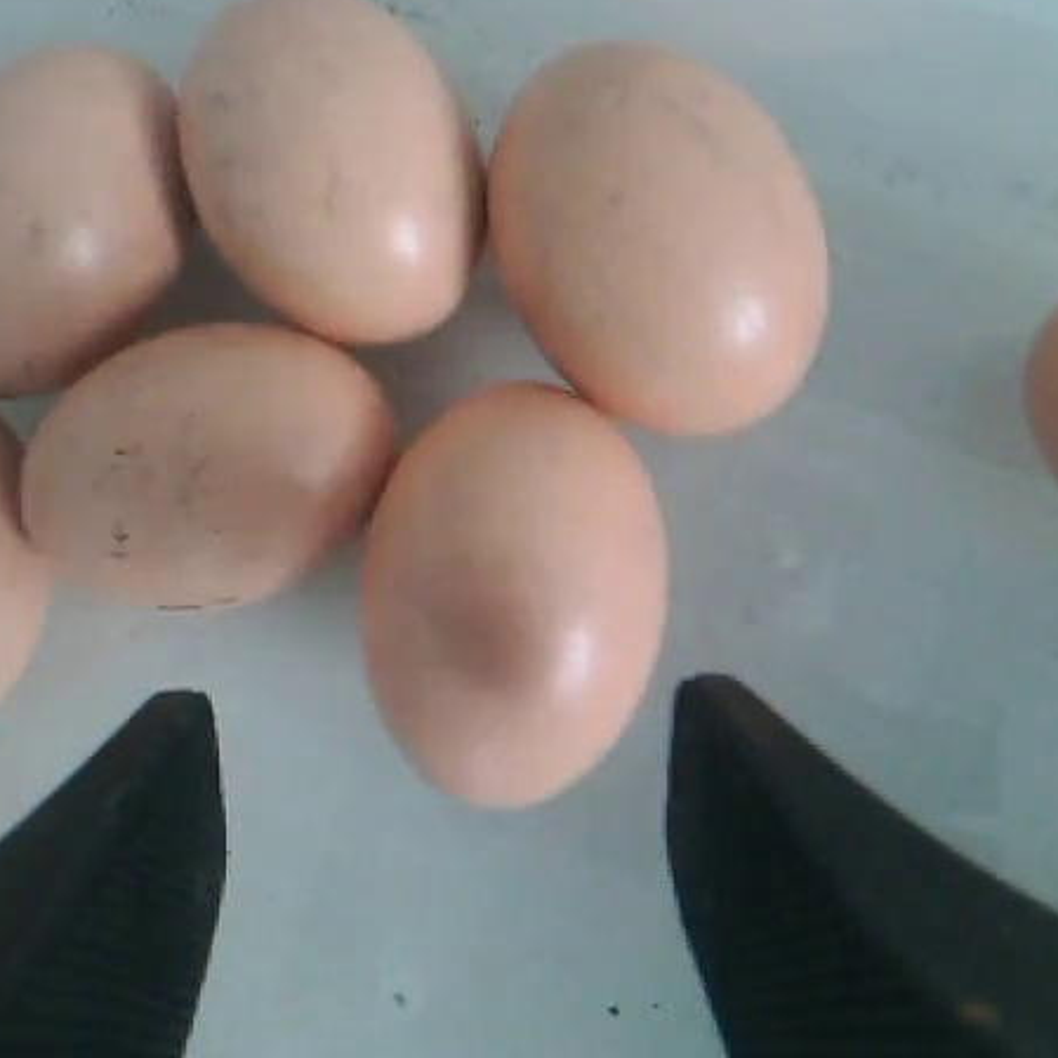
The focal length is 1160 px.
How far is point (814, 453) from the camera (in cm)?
18.5
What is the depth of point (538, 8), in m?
0.20
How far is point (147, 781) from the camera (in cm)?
9.5
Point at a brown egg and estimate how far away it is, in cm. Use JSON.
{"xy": [653, 210], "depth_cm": 14.6}
